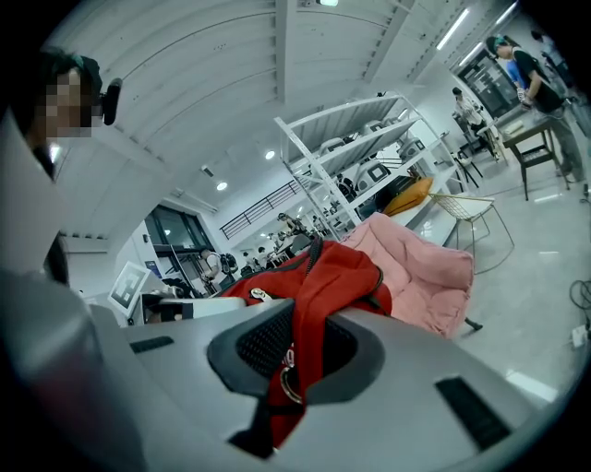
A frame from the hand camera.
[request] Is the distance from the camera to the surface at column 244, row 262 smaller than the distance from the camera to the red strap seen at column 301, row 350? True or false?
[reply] False.
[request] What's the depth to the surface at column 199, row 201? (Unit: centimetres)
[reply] 531 centimetres.
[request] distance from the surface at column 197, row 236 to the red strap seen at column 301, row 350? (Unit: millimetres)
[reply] 6771 millimetres.
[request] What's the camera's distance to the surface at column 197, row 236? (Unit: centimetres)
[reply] 524 centimetres.
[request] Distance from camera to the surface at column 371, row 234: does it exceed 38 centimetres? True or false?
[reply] True.
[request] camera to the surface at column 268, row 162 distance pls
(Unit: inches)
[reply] 240 inches.
